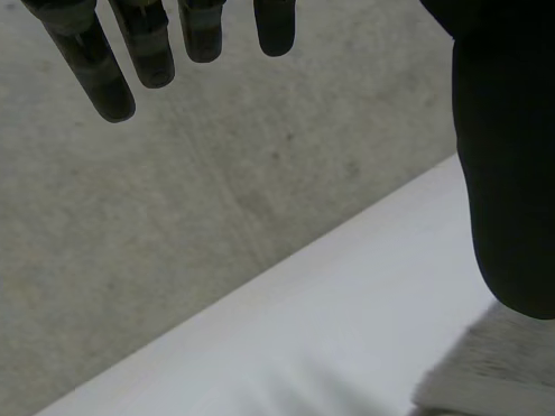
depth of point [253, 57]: 69.9 centimetres
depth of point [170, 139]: 65.8 centimetres
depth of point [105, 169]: 62.9 centimetres
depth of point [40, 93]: 60.6 centimetres
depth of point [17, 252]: 59.2 centimetres
